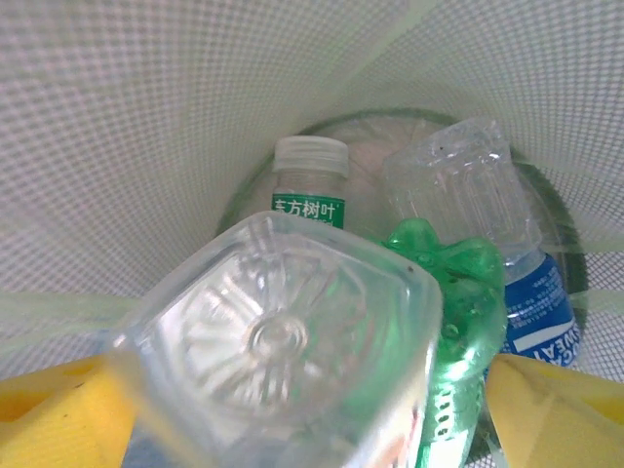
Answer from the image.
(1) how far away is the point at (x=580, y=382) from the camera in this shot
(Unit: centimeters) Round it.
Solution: I'd say 7 centimeters.
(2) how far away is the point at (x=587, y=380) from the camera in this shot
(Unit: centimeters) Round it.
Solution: I'd say 8 centimeters.
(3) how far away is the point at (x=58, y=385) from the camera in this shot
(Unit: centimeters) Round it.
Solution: I'd say 7 centimeters.
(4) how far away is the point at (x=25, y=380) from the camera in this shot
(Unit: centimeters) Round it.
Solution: I'd say 7 centimeters.
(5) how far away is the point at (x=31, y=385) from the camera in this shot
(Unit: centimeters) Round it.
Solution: I'd say 7 centimeters.
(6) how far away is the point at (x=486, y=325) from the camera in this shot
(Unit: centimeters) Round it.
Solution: I'd say 13 centimeters.
